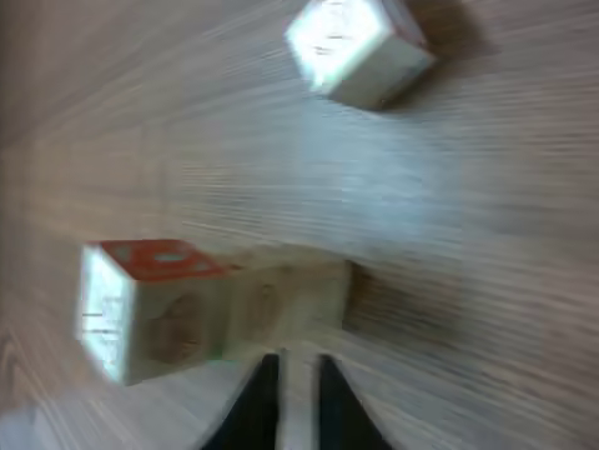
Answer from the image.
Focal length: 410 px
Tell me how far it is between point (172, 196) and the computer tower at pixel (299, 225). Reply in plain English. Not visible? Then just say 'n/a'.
n/a

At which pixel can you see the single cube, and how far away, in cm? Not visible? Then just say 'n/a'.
(358, 50), 12 cm

